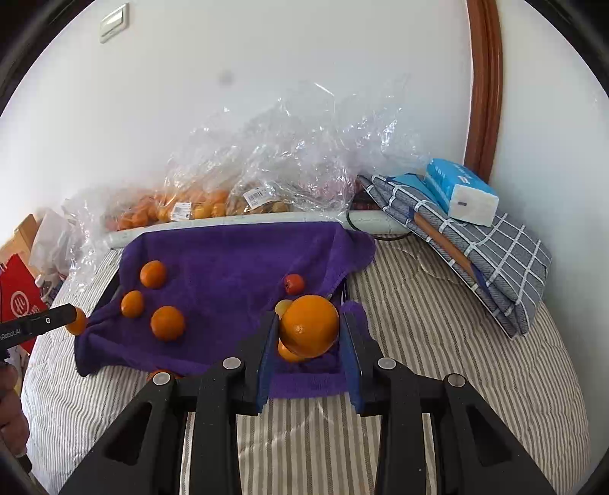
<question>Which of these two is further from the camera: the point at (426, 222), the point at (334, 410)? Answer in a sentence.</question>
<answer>It's the point at (426, 222).</answer>
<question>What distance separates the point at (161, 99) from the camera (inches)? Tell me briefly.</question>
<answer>12.7 inches or so.</answer>
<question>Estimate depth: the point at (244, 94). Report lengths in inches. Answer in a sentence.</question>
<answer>It's roughly 13.7 inches from the lens.</answer>
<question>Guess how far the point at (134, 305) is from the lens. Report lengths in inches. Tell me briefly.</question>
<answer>9.1 inches or so.</answer>
